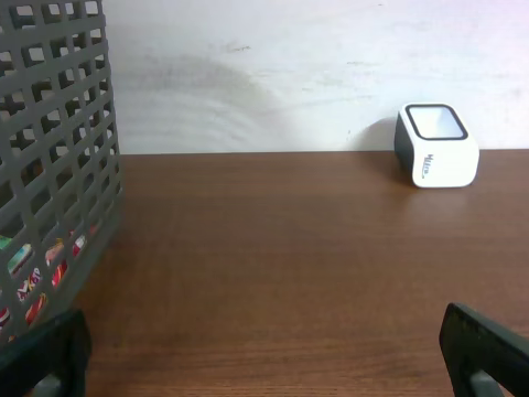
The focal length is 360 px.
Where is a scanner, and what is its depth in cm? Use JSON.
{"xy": [436, 146], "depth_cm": 48.9}
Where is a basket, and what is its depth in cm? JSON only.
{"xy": [13, 165], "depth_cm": 22.1}
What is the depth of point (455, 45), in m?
0.552
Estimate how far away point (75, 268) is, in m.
0.326
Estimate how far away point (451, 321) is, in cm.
9.1
